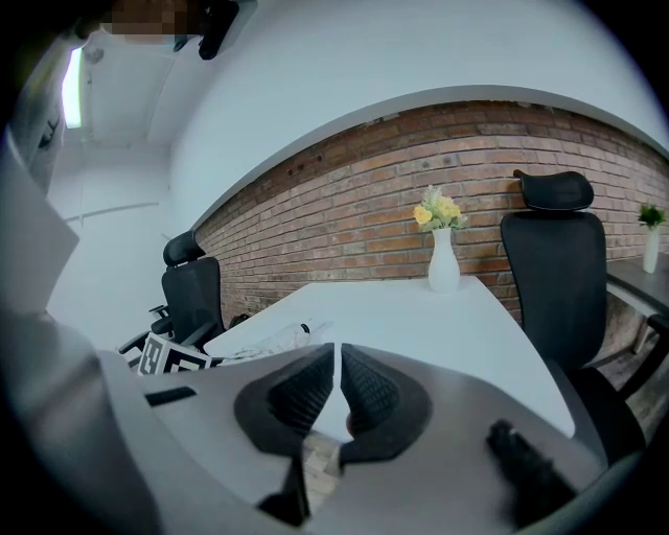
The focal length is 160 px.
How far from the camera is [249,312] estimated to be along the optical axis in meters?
1.38

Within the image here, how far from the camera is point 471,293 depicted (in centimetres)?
40.8

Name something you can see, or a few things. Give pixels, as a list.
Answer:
- table (481,350)

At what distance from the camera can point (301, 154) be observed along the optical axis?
2.370 feet

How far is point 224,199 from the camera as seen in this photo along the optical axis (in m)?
0.98

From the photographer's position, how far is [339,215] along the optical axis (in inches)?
28.55

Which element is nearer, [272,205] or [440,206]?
[440,206]

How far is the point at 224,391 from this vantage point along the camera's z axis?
0.05 meters

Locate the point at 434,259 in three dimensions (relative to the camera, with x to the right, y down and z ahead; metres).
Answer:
(0.315, -0.025, 0.466)

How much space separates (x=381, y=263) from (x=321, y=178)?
503mm

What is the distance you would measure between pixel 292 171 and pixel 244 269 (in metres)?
0.89

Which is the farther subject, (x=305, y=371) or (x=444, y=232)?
(x=444, y=232)

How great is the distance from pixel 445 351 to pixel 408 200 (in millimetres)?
546

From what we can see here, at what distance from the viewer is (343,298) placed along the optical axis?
1.985ft

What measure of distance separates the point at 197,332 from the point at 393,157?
1083 millimetres

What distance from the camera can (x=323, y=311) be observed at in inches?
20.60

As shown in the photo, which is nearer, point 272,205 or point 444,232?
point 444,232

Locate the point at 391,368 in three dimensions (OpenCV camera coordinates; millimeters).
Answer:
(29, 54, 74)
